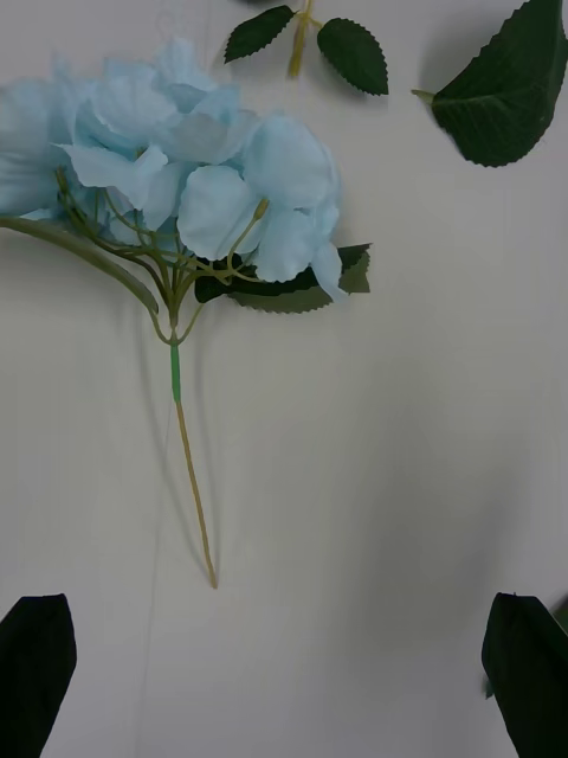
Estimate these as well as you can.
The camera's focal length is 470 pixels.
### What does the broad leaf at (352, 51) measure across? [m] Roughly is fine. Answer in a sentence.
To fit around the broad leaf at (352, 51), the fingers should spread 0.03 metres.

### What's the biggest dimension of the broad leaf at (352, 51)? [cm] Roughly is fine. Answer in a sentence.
Based on the photo, the length of the broad leaf at (352, 51) is estimated at 4 centimetres.

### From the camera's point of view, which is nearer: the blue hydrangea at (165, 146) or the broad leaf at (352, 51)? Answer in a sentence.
Of the blue hydrangea at (165, 146) and the broad leaf at (352, 51), the camera is closer to the blue hydrangea.

